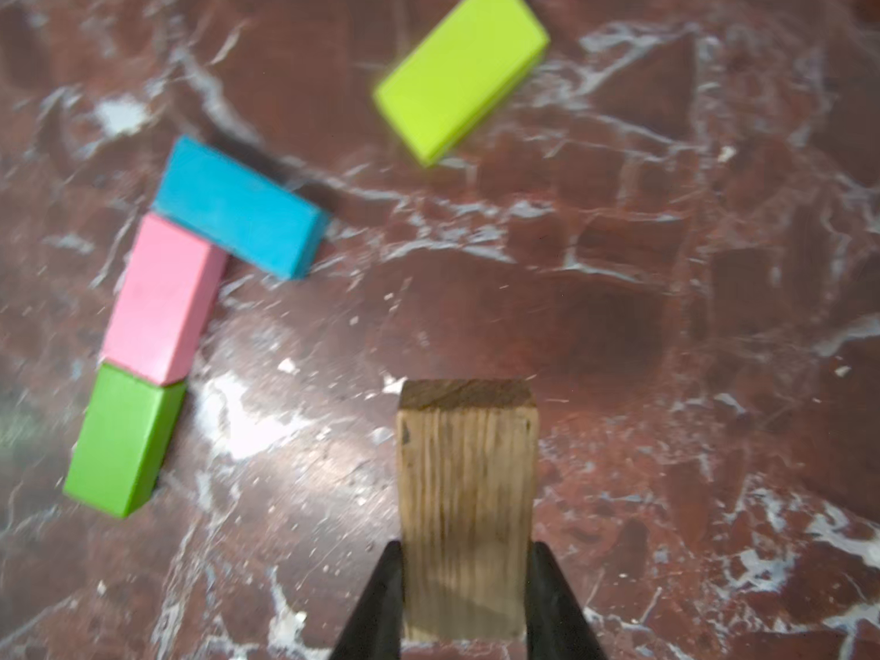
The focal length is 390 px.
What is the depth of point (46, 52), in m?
0.163
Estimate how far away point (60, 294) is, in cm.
17.5
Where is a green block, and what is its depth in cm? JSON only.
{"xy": [474, 58], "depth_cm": 14.6}
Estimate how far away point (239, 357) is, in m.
0.177
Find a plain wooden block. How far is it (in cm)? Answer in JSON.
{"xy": [466, 430], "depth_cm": 7.9}
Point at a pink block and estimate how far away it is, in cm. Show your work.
Location: (176, 265)
Endpoints: (138, 375), (188, 231)
Span in pixels = sqrt((188 - 138)^2 + (375 - 231)^2) = 152 px
Actual span: about 6.0 cm
Depth = focal length * actual span / span in pixels = 390 * 6.0 / 152 = 15.4 cm
